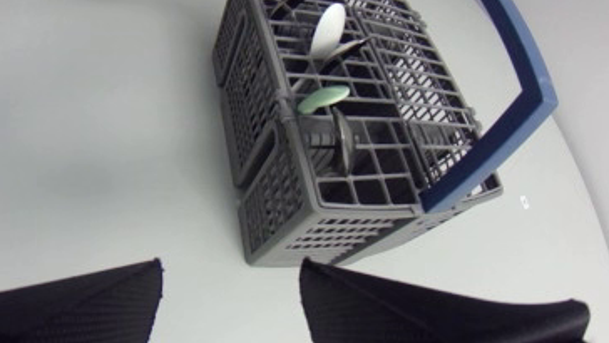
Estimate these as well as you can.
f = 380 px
1. depth of the point at (x=337, y=19)
Measure in centimeters.
roughly 21.0 cm
2. Estimate the real-world distance between the point at (x=30, y=47) and the point at (x=169, y=271). Measure in centimeters.
roughly 24.6 cm
3. How far off is the point at (x=169, y=271) from whoever took this picture, in centimeters?
roughly 24.0 cm
4. I'm wondering how far the point at (x=144, y=307) is from the point at (x=220, y=47). Measure in centimeters.
roughly 27.0 cm
5. I'd like the distance from the camera to the point at (x=30, y=47). Measure in centimeters.
roughly 27.1 cm
6. camera to the point at (x=91, y=258) distance pls
Measure in centimeters.
roughly 22.1 cm
7. At what distance from the camera does the point at (x=144, y=307) appear, in centimeters?
roughly 9.2 cm
8. Need depth of the point at (x=37, y=56) from the camera. Measure in centimeters.
roughly 27.0 cm
